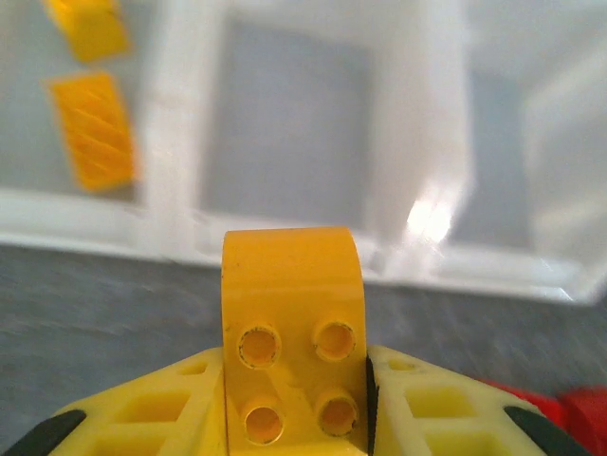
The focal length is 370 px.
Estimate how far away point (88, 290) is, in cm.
19.8
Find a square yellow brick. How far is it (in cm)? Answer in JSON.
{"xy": [91, 24], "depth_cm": 20.7}
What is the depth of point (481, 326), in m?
0.235
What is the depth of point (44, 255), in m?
0.198
